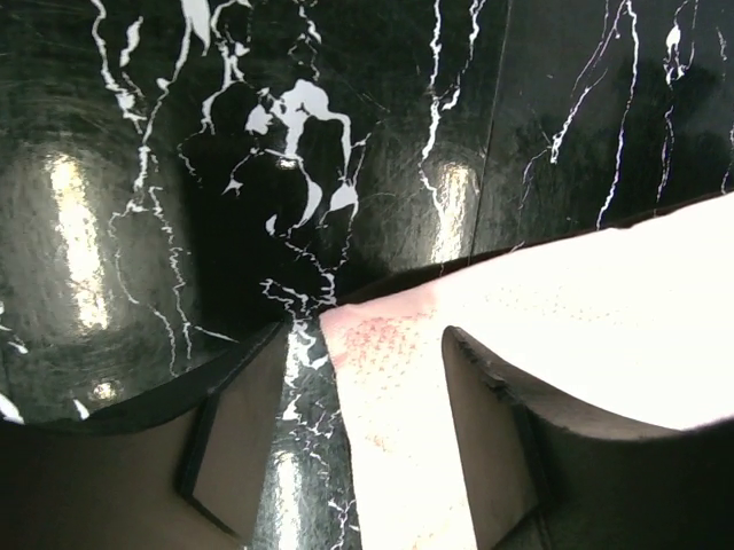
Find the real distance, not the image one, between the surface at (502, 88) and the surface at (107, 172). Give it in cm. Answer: I get 12.2 centimetres.
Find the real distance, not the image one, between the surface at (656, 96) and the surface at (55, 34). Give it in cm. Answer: I get 19.1 centimetres.
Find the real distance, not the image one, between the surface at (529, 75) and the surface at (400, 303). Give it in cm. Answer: I get 8.8 centimetres.
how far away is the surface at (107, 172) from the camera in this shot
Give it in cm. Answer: It's 12.0 centimetres away.
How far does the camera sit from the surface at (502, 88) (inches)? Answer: About 5.7 inches.
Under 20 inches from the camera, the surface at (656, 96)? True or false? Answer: true
